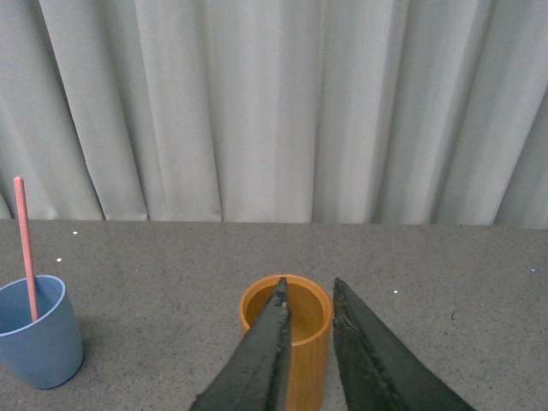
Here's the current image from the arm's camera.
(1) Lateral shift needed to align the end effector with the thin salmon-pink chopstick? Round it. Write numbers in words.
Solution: left: ten inches
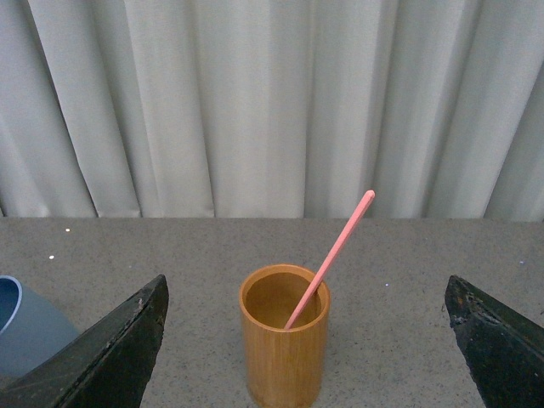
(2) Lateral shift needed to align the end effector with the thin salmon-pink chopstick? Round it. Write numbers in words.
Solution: right: three inches
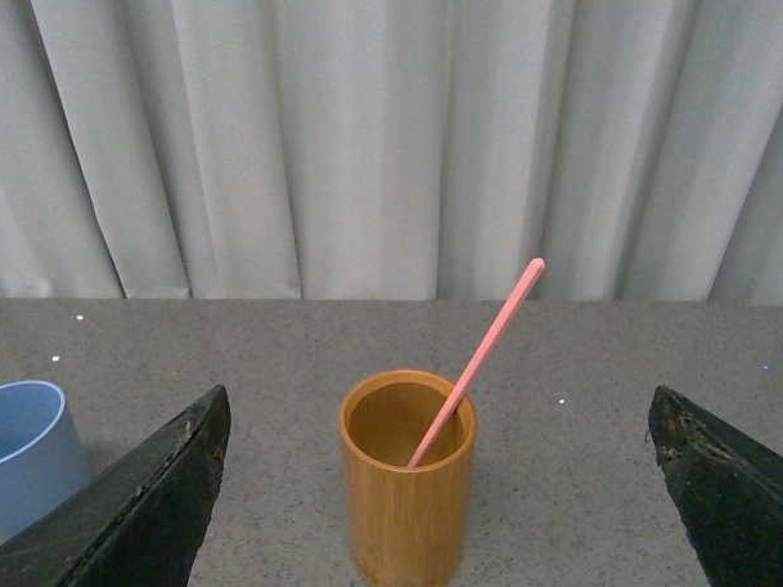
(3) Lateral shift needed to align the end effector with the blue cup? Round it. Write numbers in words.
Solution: left: nine inches
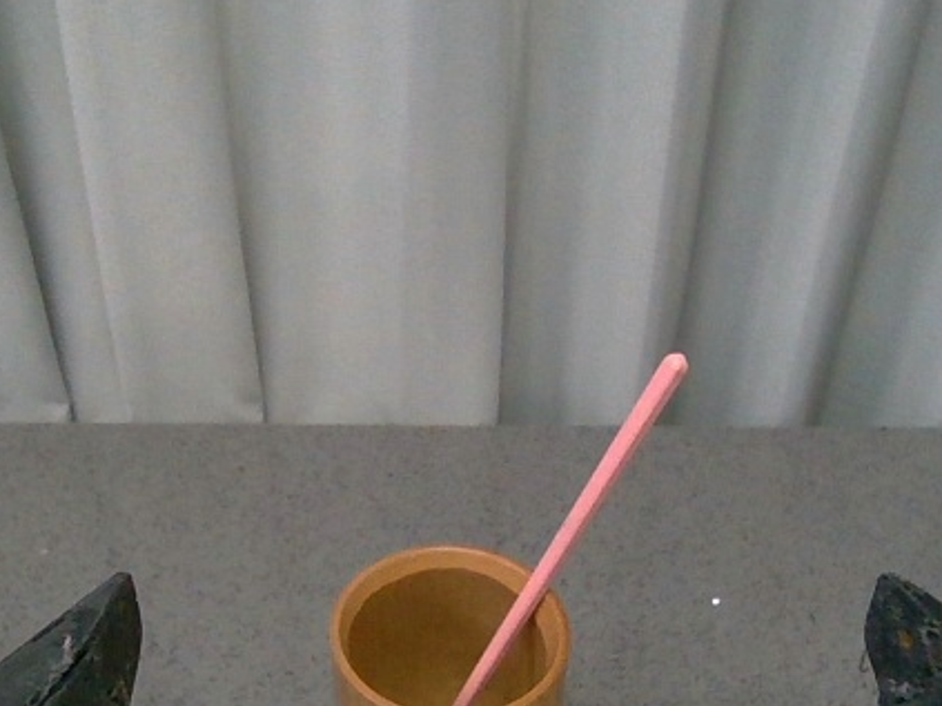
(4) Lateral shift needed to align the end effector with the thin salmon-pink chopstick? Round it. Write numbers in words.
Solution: right: three inches
